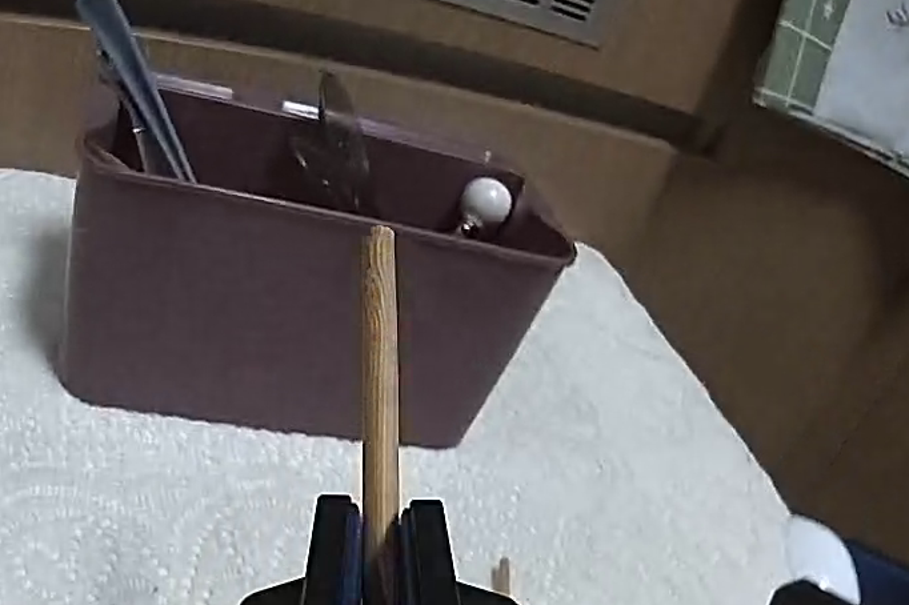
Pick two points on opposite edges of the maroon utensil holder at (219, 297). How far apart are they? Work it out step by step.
Real size ≈ 17.8 cm
Edges: (72, 232), (542, 302)
Apparent size = √((542 − 72)² + (302 − 232)²) = 475 px
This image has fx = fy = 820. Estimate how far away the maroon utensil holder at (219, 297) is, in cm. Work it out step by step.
Distance from the camera = focal length × real size ÷ apparent size = 820 × 17.8 ÷ 475 = 30.7 cm
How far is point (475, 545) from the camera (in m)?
0.32
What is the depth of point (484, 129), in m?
0.51
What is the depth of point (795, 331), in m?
0.77
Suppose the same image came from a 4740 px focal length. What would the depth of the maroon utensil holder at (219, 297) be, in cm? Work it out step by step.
Distance from the camera = focal length × real size ÷ apparent size = 4740 × 17.8 ÷ 475 = 177.6 cm
